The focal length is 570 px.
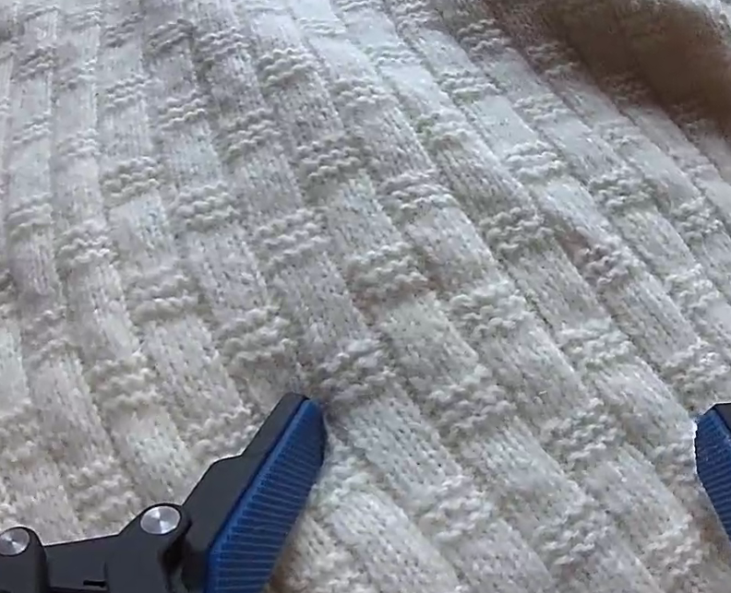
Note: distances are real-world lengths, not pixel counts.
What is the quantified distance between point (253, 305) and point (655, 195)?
114mm

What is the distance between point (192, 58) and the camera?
16.4cm

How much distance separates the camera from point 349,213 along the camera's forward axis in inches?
5.47

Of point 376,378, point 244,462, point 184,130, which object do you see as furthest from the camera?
point 184,130

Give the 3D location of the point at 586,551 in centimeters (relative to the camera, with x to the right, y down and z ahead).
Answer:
(4.3, 5.5, 10.4)

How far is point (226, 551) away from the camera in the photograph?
0.259 feet

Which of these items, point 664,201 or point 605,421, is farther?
point 664,201

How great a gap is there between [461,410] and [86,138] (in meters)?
0.130

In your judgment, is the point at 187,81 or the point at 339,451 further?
the point at 187,81

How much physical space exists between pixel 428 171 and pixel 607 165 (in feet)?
0.175

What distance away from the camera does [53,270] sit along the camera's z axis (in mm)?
131

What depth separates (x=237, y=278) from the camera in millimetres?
133

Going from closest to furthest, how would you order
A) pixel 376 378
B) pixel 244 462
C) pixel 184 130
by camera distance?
pixel 244 462 < pixel 376 378 < pixel 184 130

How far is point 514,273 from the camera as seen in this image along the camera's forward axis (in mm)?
133

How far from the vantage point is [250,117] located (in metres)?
0.152

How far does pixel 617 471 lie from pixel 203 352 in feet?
0.312

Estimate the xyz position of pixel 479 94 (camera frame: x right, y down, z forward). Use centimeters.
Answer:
(3.3, -6.0, 16.0)

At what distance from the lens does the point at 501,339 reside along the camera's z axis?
0.411ft

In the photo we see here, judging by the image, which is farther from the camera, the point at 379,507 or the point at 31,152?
the point at 31,152

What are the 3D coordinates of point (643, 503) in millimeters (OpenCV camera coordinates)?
(58, 47, 108)

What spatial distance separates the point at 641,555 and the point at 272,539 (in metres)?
0.075

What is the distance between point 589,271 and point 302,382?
0.245 ft

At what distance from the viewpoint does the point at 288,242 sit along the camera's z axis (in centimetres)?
13.6
